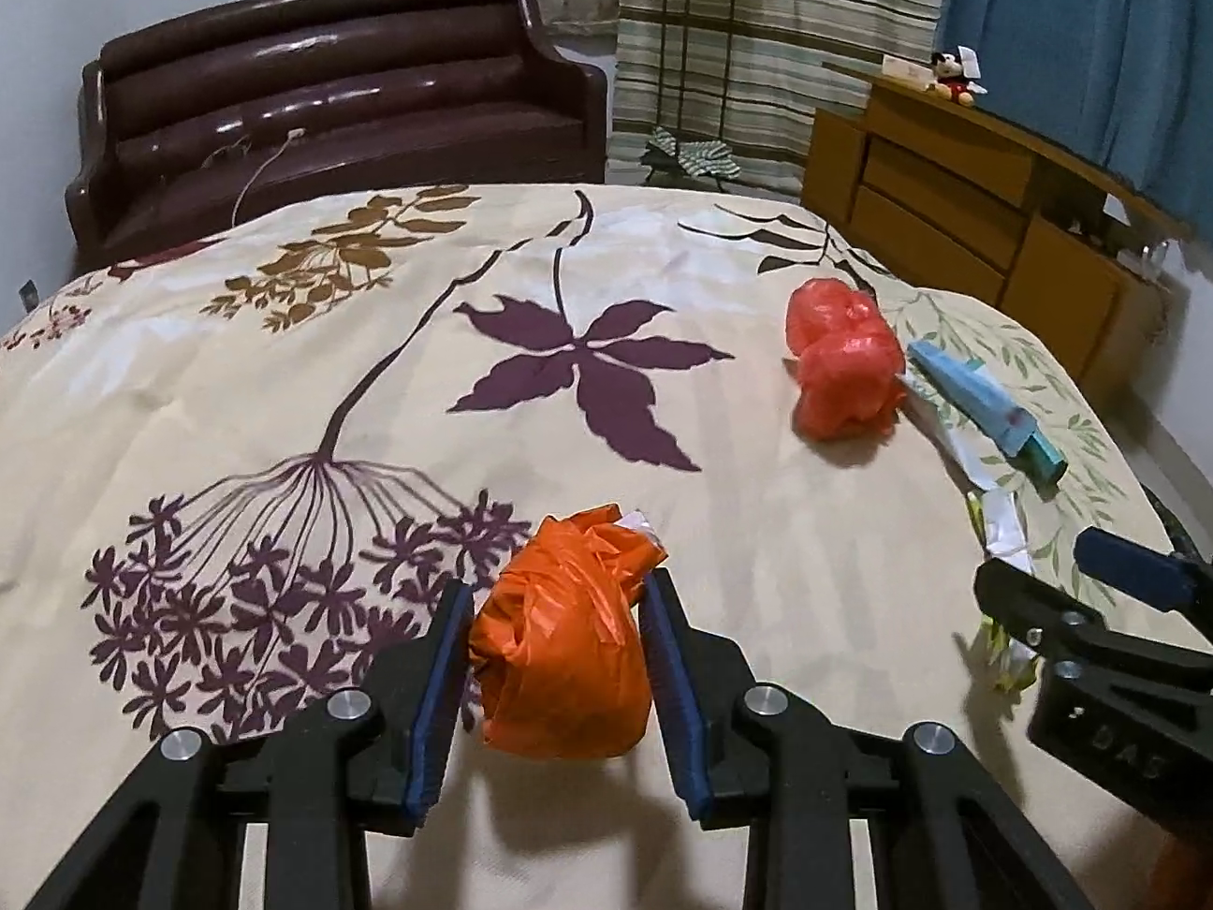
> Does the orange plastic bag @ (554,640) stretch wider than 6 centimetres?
no
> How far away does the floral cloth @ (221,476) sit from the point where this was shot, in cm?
20
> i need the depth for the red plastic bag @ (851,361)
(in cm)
20
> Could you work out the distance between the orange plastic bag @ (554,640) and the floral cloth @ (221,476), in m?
0.17
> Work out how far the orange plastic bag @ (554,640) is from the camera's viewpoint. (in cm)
10
